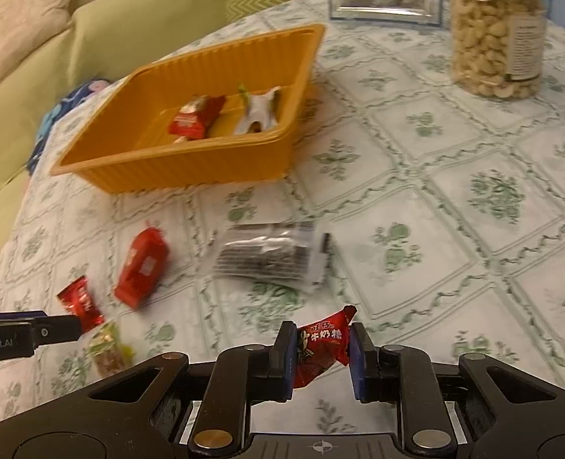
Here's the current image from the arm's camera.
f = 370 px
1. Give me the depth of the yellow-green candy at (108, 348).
approximately 8.8 in
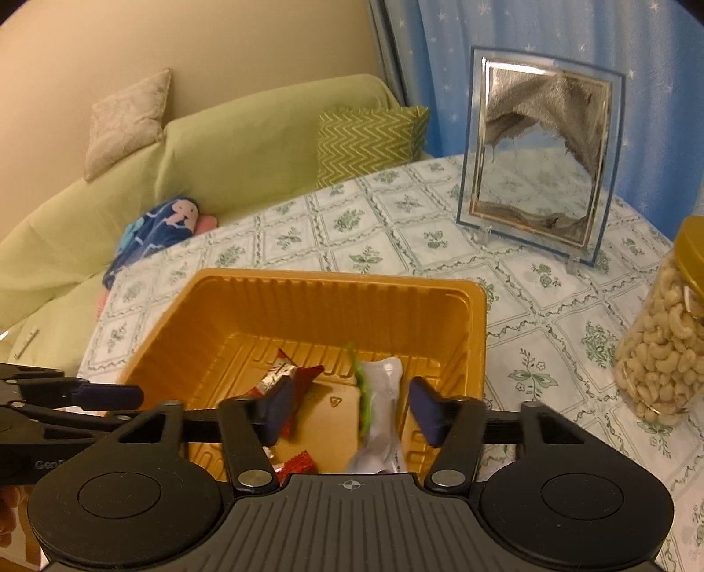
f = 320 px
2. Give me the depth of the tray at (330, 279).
approximately 10.3 in
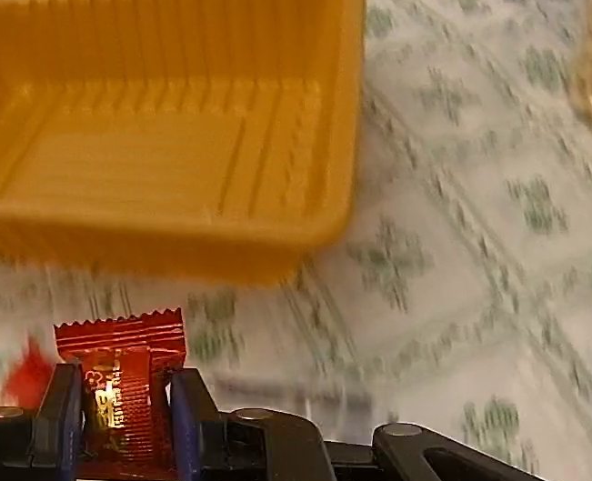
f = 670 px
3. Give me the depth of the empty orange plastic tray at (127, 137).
approximately 15.6 in
